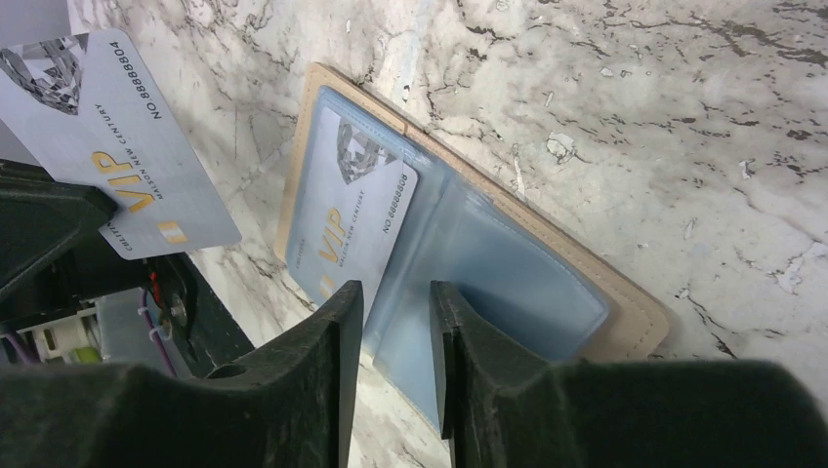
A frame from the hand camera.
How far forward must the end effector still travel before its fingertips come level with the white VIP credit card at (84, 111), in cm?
4 centimetres
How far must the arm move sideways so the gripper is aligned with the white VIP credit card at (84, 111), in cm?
left: 10 centimetres
